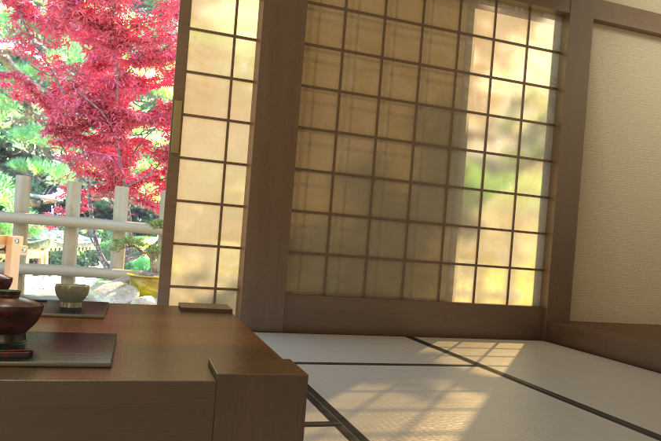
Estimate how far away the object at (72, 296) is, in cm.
163.5
